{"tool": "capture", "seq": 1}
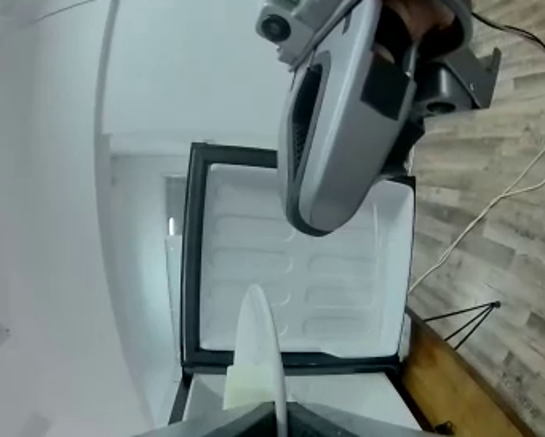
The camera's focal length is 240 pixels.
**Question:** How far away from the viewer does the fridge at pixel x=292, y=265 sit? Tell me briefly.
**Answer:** Roughly 0.53 m.

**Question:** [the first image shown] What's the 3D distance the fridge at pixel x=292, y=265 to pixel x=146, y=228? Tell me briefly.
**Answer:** Looks like 3.31 m.

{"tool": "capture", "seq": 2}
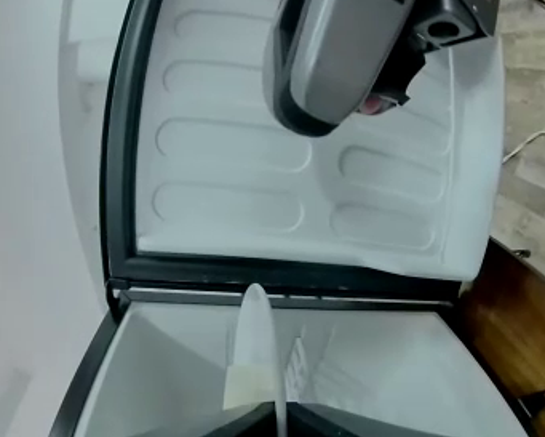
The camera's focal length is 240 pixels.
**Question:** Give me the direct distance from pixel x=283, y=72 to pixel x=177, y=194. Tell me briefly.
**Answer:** Straight line: 0.19 m.

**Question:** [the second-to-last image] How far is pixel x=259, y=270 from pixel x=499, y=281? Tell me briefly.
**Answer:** They're about 1.40 m apart.

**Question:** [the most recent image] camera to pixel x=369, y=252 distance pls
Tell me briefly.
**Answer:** 0.30 m or so.

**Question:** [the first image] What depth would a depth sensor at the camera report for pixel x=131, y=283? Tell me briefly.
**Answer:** I'd say 2.72 m.

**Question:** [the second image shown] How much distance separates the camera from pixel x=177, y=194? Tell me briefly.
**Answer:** Maybe 0.25 m.

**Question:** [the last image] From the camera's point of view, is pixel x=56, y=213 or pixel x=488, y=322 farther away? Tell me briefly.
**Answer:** I'd go with pixel x=56, y=213.

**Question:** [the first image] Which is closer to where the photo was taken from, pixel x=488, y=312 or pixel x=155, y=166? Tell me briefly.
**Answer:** Pixel x=488, y=312 sits closer.

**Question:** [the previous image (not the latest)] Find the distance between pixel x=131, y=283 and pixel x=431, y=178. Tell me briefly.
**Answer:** My estimate is 3.37 m.

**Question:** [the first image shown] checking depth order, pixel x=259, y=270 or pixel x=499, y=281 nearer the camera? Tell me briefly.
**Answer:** The closer one is pixel x=259, y=270.

